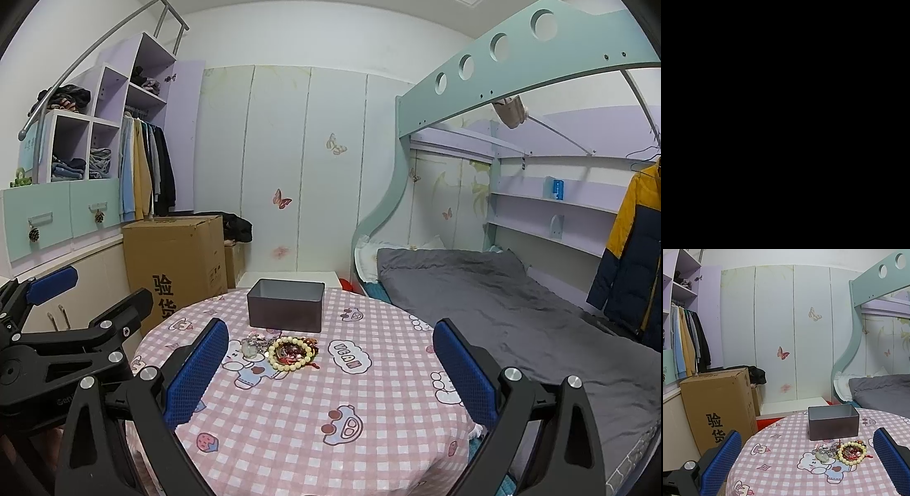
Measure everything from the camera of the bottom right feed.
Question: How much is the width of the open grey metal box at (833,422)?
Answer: 5.5 in

